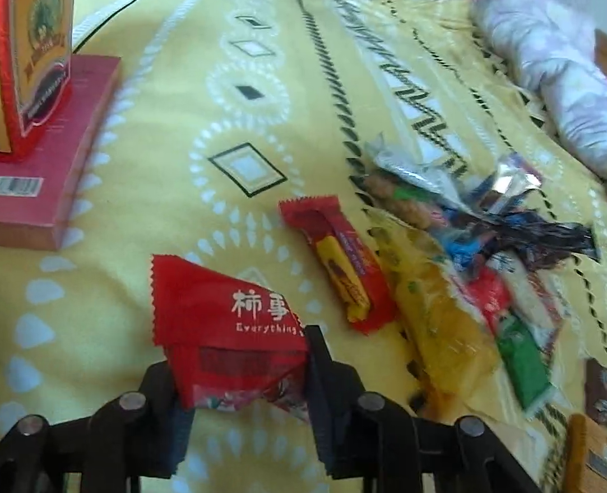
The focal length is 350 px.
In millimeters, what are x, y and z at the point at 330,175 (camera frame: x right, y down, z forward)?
(19, -49, 237)

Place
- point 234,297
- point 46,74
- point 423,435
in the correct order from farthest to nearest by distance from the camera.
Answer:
1. point 46,74
2. point 234,297
3. point 423,435

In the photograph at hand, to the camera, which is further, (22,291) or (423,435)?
(22,291)

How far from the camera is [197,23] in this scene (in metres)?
0.328

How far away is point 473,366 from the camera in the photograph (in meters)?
0.157

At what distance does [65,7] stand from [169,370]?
18.6 cm

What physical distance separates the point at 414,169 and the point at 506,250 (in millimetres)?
105

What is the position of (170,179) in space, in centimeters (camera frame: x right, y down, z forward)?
(-7.3, -3.8, 17.9)

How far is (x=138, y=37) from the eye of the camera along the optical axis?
26.5 centimetres

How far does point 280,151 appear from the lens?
0.230 meters

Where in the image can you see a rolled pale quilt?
(599, 121)

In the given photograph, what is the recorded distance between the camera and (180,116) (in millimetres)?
214

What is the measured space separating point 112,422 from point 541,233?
0.315 metres

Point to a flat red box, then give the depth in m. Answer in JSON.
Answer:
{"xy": [10, 161], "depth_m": 0.125}

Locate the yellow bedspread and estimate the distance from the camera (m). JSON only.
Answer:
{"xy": [162, 66], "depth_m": 0.245}

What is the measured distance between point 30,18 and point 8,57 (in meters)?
0.021

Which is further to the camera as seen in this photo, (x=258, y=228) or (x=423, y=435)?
(x=258, y=228)

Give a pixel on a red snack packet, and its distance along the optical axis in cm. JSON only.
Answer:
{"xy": [229, 329], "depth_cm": 9.0}

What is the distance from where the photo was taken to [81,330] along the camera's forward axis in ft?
0.373

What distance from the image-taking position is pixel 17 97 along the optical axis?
107 mm

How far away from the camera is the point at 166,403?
0.071m
